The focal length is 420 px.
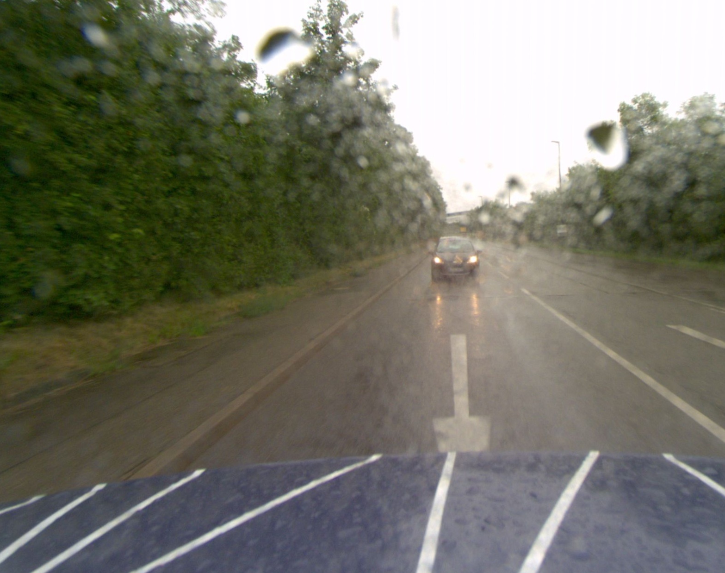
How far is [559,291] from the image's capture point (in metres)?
10.4

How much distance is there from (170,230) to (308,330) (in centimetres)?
318

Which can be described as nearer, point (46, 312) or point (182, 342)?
point (46, 312)

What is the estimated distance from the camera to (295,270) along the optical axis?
1452 cm

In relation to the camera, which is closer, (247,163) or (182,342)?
(182,342)

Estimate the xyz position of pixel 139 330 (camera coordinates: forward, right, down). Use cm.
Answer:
(776, -339, 64)

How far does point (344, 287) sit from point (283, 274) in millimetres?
2425

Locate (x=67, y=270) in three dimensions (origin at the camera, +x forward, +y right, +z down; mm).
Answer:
(6626, -3795, -277)

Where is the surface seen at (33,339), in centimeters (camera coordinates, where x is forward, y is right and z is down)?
(653, -404, 62)

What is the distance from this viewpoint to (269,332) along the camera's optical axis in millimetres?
8200

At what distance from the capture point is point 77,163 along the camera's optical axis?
6.91 metres

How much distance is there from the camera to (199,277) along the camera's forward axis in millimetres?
9552

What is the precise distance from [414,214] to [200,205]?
46608mm

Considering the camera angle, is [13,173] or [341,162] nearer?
[13,173]

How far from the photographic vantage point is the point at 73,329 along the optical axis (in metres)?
7.09

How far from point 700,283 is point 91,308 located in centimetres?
1316

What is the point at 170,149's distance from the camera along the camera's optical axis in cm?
892

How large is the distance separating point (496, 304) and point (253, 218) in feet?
21.8

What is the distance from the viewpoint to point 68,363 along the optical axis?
624cm

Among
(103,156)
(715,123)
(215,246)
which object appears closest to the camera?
(103,156)

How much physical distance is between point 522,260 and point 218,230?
16.4 m

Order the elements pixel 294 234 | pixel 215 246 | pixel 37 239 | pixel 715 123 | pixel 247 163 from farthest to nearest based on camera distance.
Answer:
pixel 715 123 > pixel 294 234 > pixel 247 163 > pixel 215 246 > pixel 37 239

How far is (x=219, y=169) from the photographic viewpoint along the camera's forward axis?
9695 millimetres
